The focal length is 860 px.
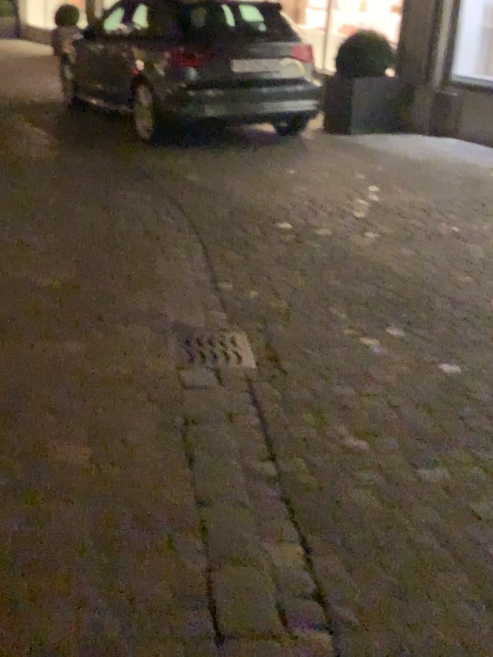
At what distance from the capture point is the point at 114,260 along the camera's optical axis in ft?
14.9

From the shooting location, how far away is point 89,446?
2.72 m

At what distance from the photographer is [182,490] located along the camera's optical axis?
254 cm

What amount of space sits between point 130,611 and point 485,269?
127 inches

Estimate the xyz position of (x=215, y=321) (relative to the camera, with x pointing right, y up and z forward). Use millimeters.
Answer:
(-141, 33, 3880)

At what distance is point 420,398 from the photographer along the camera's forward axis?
3207mm

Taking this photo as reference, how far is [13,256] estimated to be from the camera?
175 inches

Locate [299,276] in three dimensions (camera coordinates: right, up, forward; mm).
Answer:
(278, 269, 4507)

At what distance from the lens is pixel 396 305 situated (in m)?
4.14

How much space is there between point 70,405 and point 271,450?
713 mm

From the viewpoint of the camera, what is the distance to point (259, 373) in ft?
11.1

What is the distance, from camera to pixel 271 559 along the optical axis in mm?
2277

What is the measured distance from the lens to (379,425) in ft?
9.81

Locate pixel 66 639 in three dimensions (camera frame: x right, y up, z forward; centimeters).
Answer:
(-39, -67, 192)

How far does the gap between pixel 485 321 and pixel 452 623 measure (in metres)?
2.12
